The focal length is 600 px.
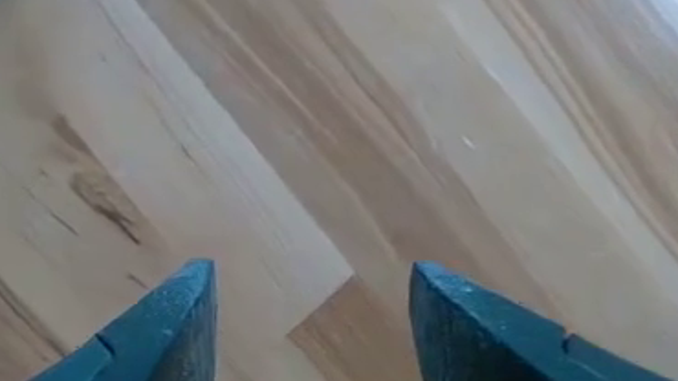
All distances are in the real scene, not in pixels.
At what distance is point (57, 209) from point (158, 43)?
2.60 inches

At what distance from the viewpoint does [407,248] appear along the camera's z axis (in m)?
0.216

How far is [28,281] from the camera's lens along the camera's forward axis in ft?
0.593

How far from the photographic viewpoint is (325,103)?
213 mm

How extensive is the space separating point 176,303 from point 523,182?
173mm

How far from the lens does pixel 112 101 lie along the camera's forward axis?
19.4 centimetres

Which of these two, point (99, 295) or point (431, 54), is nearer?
point (99, 295)

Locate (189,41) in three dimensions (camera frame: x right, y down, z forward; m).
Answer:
(-0.052, -0.052, 0.203)

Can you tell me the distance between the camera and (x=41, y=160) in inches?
7.30

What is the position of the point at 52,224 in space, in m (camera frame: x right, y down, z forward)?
(-0.093, 0.011, 0.184)

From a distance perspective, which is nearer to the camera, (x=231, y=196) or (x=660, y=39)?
(x=231, y=196)

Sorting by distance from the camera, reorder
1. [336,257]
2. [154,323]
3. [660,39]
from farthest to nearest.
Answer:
[660,39] > [336,257] > [154,323]

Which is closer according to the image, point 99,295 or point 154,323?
point 154,323

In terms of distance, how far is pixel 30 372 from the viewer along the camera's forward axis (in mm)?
178

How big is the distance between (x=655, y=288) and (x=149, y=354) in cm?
22.2

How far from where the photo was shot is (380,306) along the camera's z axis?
211 millimetres

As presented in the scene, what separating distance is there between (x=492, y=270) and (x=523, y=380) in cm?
15.5

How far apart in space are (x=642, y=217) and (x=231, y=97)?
16.2 cm

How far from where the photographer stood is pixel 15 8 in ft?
0.617

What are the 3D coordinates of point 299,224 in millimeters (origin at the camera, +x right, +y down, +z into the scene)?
(-14, 12, 206)

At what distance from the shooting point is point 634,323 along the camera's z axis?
236 mm

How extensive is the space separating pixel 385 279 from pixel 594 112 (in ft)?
0.347

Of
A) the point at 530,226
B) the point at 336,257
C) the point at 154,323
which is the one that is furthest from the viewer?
the point at 530,226
